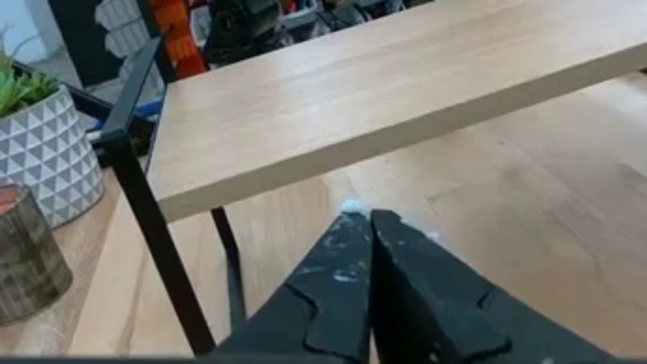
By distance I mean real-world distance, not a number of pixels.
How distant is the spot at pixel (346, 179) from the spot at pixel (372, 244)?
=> That's roughly 18.4 inches.
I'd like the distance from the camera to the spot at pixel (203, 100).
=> The spot at pixel (203, 100) sits about 14.4 inches away.
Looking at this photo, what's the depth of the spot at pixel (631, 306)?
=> 13.1 inches from the camera.
